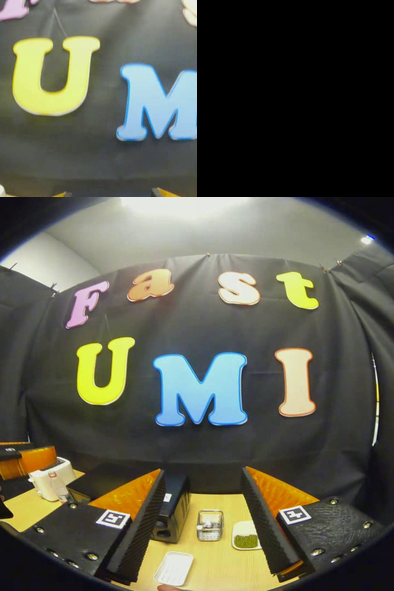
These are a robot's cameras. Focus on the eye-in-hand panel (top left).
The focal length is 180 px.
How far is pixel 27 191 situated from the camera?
0.663 meters

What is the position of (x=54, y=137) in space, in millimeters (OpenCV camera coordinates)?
(-177, 171, 662)

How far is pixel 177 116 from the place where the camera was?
0.650 meters

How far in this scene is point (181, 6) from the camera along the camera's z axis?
666mm

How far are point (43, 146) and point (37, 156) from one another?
2.33 inches

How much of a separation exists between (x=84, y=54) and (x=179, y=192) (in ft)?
2.631

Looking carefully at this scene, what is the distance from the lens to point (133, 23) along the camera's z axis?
2.204ft

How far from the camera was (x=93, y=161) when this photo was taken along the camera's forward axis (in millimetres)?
652

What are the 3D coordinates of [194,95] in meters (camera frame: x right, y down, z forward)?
(0.399, -0.024, 0.651)

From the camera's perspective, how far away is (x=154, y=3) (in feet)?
2.199

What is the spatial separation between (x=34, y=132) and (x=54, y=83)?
23.7 cm

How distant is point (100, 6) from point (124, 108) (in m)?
0.521

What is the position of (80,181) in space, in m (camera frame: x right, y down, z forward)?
(-0.080, 0.387, 0.650)

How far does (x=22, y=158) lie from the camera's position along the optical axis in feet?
2.187

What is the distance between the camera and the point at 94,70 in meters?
0.669

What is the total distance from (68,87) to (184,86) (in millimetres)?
464

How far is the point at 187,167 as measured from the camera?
63.3cm

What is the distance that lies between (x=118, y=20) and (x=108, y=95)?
0.366 meters
